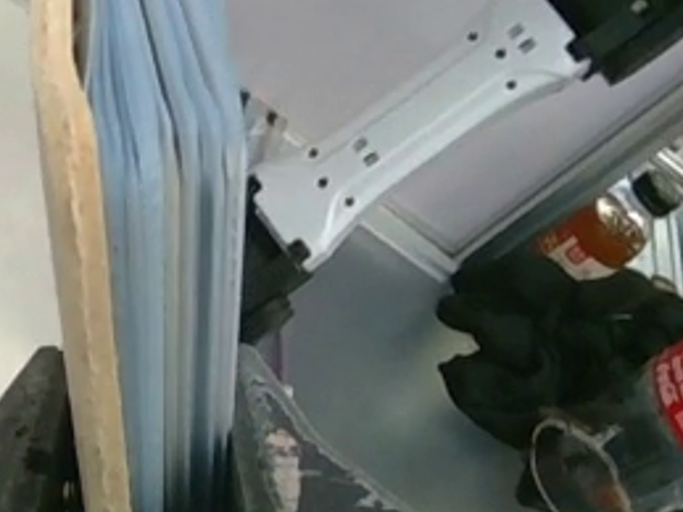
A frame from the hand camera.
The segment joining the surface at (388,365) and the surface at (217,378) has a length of 31.9 inches.
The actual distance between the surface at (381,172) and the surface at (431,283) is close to 15.8 inches.
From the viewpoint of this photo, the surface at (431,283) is 39.7 inches away.
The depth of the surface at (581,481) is 35.4 inches.
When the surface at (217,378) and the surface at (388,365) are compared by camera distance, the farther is the surface at (388,365).
